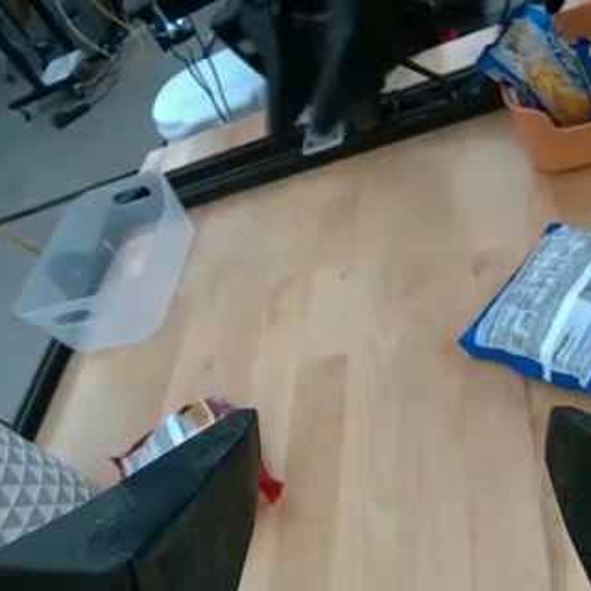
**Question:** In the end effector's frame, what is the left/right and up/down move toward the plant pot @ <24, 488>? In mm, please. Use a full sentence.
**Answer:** Aligning the claw with the plant pot @ <24, 488> in the gripper's own frame takes 253 mm left and 199 mm down.

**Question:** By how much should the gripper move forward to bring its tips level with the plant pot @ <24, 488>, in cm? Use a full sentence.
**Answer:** In the pointing direction, the distance still to close between the jaws and the plant pot @ <24, 488> is 27.7 cm.

